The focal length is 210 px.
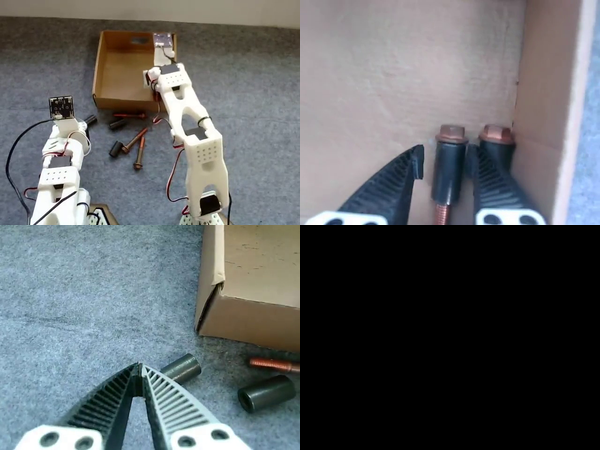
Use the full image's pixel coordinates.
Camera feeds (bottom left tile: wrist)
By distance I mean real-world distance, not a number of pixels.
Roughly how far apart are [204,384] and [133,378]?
6.8 cm

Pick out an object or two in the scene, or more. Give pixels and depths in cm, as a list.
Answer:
- black sleeve [182,368]: 14.9 cm

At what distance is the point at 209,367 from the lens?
16.4 cm

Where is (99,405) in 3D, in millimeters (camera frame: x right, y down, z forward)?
(-21, 29, 90)

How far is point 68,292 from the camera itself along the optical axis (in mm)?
196

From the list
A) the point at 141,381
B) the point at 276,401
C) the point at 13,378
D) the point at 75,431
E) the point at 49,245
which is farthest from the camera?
the point at 49,245

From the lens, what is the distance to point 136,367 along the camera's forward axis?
0.403 feet

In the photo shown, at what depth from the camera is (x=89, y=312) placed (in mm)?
185

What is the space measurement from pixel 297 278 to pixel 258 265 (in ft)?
0.116

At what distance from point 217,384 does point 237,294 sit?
8.2 cm

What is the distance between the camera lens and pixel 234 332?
6.08 inches

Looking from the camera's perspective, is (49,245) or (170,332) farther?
(49,245)

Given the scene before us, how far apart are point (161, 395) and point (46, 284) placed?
166 millimetres

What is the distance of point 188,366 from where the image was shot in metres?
0.150

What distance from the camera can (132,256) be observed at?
0.214 metres

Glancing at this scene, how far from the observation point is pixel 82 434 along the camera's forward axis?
7.2 cm

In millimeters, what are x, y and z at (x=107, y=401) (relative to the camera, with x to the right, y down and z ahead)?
(-19, 28, 93)

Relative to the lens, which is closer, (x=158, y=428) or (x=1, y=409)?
(x=158, y=428)
